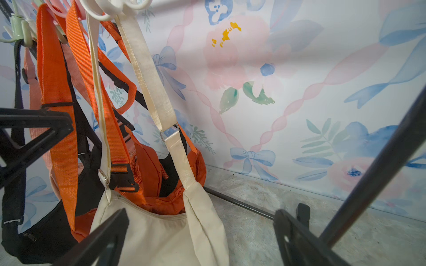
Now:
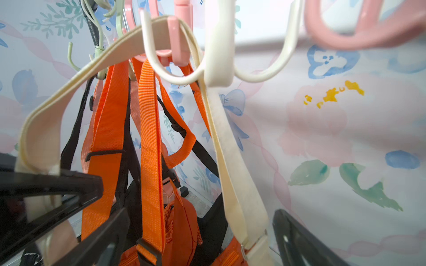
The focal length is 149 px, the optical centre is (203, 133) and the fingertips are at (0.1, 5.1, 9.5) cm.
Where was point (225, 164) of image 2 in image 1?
[141, 75]
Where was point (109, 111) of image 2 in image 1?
[50, 68]
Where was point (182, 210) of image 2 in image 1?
[143, 150]
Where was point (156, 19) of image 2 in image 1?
out of view
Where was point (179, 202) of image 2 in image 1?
[139, 145]
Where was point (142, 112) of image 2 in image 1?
[78, 58]
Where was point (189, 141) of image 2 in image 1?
[131, 92]
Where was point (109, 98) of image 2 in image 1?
[46, 55]
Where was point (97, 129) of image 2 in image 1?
[43, 83]
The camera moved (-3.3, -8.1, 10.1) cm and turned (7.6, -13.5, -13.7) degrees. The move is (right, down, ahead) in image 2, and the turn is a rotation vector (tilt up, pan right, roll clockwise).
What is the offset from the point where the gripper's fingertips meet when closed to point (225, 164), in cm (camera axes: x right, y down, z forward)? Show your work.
In image 1: (141, 75)
Lens distortion: small, but non-square pixels can throw off triangulation
Depth by eye: about 12.5 cm
Right of the camera = (x - centre x) * depth / focal length = (225 - 203) * 12.5 / 149 = 1.8 cm
Down from the camera = (y - centre y) * depth / focal length = (164 - 133) * 12.5 / 149 = 2.6 cm
From the fingertips = (right, down, depth) - fingertips = (1.8, 2.6, 12.5) - (0.1, 5.1, 9.5) = (1.7, -2.5, 3.0) cm
Between the fingers? no
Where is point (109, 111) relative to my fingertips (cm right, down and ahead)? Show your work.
In image 1: (50, 68)
Lens distortion: small, but non-square pixels can throw off triangulation
Depth by eye: about 18.9 cm
Right of the camera: about -11.9 cm
Down from the camera: about -2.6 cm
From the fingertips = (right, down, depth) - fingertips = (-11.9, -2.6, 18.9) - (0.1, 5.1, 9.5) = (-12.0, -7.7, 9.4) cm
Between the fingers? no
